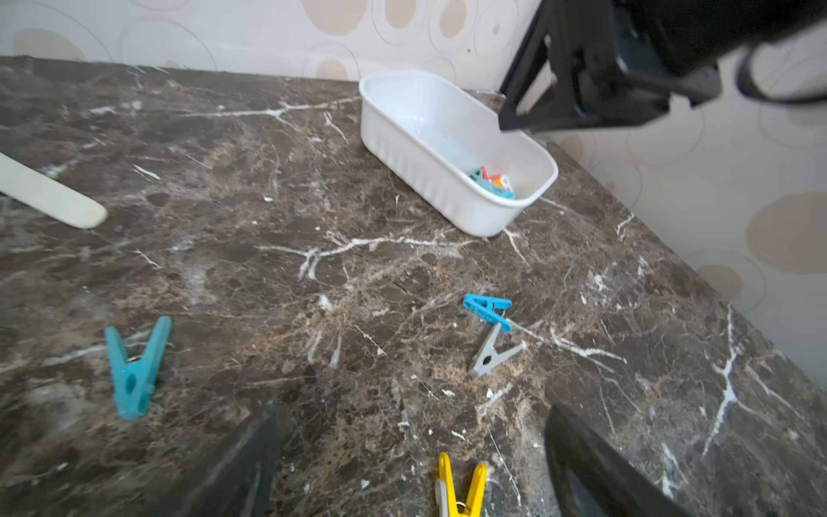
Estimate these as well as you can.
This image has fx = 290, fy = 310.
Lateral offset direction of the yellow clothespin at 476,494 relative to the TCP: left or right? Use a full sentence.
In the photo, the yellow clothespin at 476,494 is found to the right of the gripper.
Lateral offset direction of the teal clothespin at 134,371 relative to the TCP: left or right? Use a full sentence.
In the photo, the teal clothespin at 134,371 is found to the left of the gripper.
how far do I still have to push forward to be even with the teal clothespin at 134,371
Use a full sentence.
Along the gripper's pointing direction, the teal clothespin at 134,371 lies ahead of the fingertips by 5.9 cm.
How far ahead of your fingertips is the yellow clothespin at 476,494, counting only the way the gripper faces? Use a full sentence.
In the gripper's forward direction, the gap from the tips to the yellow clothespin at 476,494 measures 3.6 cm.
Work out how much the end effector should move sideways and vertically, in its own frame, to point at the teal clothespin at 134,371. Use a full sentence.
Move the gripper 15.9 cm to the left and 4.3 cm down.
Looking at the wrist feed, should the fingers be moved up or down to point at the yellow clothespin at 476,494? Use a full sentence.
Aiming the end effector at the yellow clothespin at 476,494 requires, in the camera image, a move down.
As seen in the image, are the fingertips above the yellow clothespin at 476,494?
Yes.
